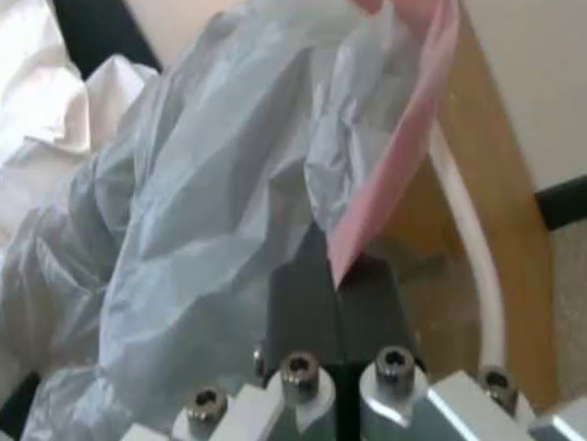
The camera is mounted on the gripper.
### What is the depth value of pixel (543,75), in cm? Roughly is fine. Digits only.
63

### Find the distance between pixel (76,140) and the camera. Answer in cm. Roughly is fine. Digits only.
66

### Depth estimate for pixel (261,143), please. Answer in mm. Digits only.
139

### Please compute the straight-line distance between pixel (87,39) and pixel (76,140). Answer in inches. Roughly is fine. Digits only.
7

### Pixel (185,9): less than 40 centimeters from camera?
no

